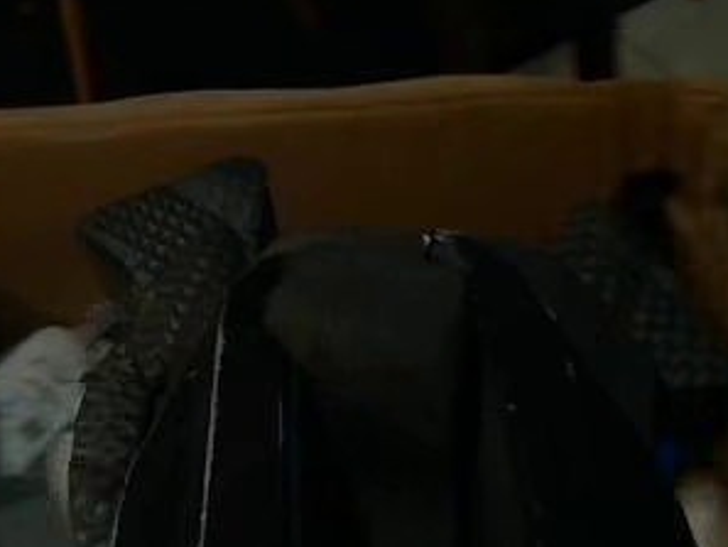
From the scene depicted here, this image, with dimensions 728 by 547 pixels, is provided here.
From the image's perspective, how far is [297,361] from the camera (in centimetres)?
8.7

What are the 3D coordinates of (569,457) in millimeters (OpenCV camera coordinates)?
(15, 13, 77)

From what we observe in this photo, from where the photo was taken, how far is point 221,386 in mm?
82

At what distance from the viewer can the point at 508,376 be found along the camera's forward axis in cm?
8.3

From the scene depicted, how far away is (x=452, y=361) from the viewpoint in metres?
0.088

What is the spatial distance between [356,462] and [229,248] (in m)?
0.050

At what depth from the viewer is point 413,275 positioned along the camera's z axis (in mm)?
96

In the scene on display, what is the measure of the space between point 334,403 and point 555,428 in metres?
0.018

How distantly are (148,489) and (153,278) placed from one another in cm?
5.4

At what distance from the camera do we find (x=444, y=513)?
0.081m

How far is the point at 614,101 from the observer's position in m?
0.364

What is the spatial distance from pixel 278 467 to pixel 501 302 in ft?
0.090

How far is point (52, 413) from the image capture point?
369 millimetres

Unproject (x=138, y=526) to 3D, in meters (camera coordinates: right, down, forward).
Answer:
(-0.017, 0.019, 0.076)

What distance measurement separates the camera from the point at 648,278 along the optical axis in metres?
0.141

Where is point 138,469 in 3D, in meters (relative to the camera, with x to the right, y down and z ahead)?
(-0.018, 0.016, 0.082)

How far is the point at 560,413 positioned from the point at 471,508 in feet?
0.033
